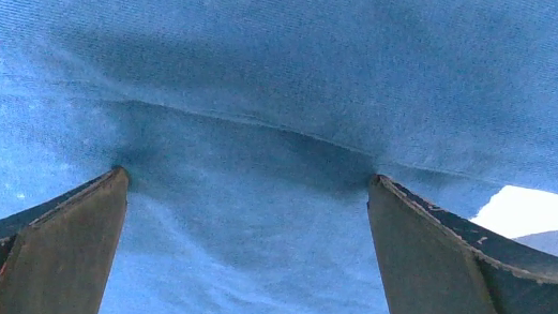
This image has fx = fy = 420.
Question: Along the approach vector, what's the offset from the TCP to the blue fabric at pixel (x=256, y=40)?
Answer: Approx. 0.019m.

